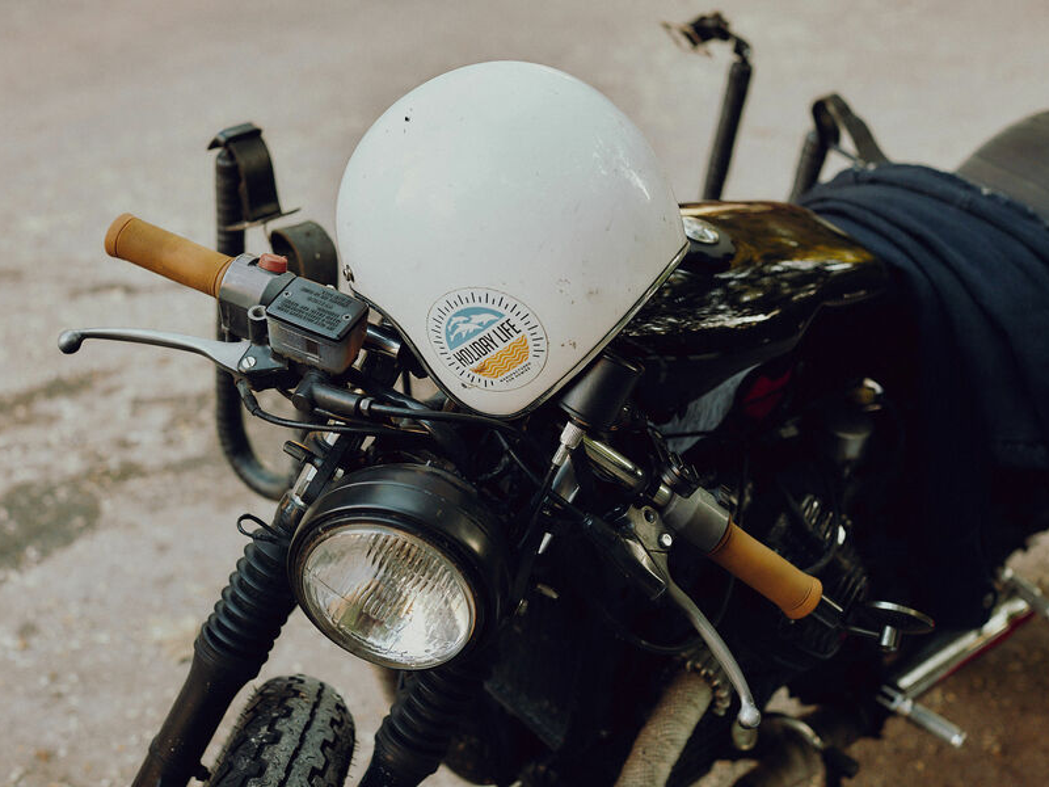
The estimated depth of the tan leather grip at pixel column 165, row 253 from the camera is 1138 mm.
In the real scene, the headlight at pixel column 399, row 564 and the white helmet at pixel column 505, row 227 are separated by 253 mm, point to point.
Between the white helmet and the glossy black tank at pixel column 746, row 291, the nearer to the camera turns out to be the white helmet.
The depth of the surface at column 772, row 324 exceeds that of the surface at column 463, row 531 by 250 mm.
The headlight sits 1052 mm from the camera.
